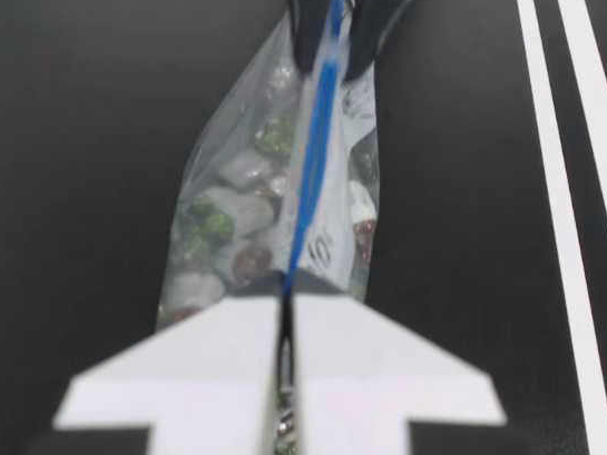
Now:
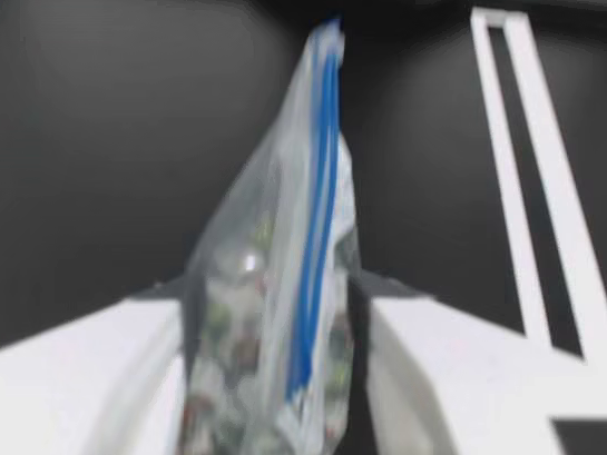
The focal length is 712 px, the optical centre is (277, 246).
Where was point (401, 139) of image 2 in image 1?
[426, 39]
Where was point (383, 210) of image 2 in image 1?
[404, 117]
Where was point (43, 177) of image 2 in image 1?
[24, 67]
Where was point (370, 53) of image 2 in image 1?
out of view
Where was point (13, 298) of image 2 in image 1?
out of view
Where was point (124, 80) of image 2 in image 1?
out of view
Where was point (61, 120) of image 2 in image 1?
[45, 4]
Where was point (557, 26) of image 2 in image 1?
out of view
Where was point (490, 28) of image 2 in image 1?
out of view
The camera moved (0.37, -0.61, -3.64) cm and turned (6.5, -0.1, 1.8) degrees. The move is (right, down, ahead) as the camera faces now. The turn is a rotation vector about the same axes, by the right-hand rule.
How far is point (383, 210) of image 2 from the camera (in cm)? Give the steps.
Same point in image 1: (404, 117)
Lens distortion: small
Without the rotation = (404, 117) rotated by (-6.5, 0.1, -1.8) degrees = (401, 195)
Parallax in x = 401 - 383 = 18 px
Pixels from centre = 401 - 277 = 124 px
Depth = (focal length * move right - pixels from centre * move ahead) / parallax = (712 * 0.37 - 124 * (-3.64)) / 18 = (263.44 - (-451.36)) / 18 = 714.8 / 18 = 39.7 cm
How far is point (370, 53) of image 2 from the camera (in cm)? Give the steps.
Same point in image 1: out of view, so can't triangulate
Depth ≈ 49.4 cm
